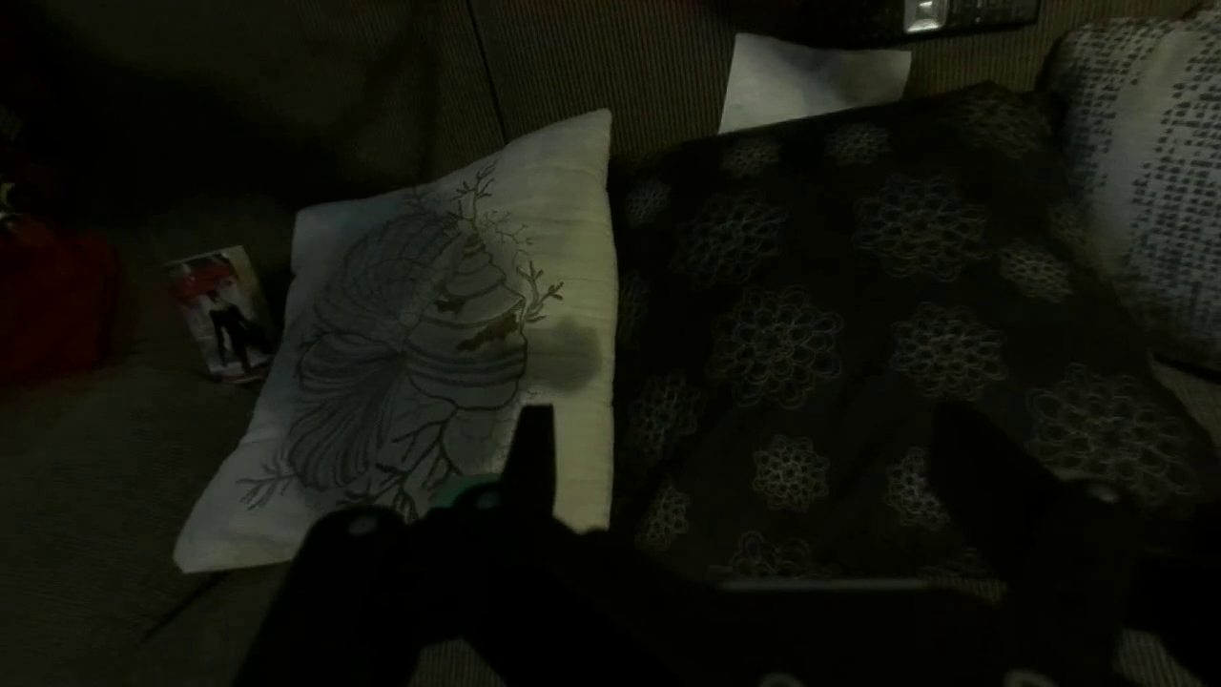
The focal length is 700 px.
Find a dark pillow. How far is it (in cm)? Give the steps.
Pixel: (858, 289)
Edges: (615, 400), (1117, 303)
Apparent size = sqrt((1117 - 615)^2 + (400 - 303)^2) = 511 px
Actual size ≈ 37.2 cm
Distance = focal length * actual size / apparent size = 700 * 37.2 / 511 = 51.0 cm
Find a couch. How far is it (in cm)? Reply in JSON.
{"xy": [260, 108], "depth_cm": 77.5}
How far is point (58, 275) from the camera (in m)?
0.84
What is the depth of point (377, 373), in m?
0.64
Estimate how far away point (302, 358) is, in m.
0.69
